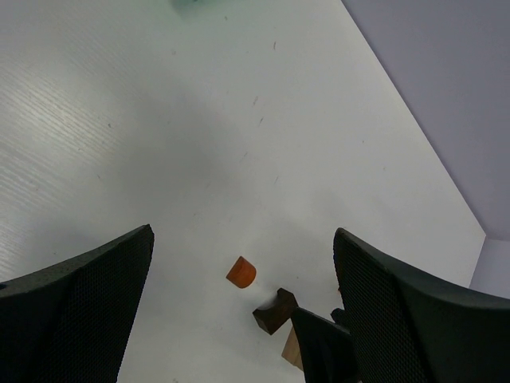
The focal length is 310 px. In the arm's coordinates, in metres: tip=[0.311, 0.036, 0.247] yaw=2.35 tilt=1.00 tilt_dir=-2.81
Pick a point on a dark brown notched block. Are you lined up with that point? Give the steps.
Dark brown notched block: at (272, 315)
Where the gripper would land if lowered vertically: (130, 203)
Offset right in the picture ≈ 0.185 m
Offset up in the picture ≈ -0.160 m
Picture right, in the arm's axes = (cos(yaw), sin(yaw)) = (cos(2.35), sin(2.35)) = (-0.703, 0.711)
Picture up, in the arm's axes = (-sin(yaw), cos(yaw)) = (-0.711, -0.703)
Move = offset right × picture right + offset up × picture up = 0.185 × (-0.703, 0.711) + (-0.160) × (-0.711, -0.703) = (-0.016, 0.244) m
Goal = tip + move = (0.311, 0.036) + (-0.016, 0.244) = (0.295, 0.280) m
Distance to move = √((-0.016)² + 0.244²) = 0.245 m
Lined up (within 0.02 m)? 0.245 ≥ 0.02, so no
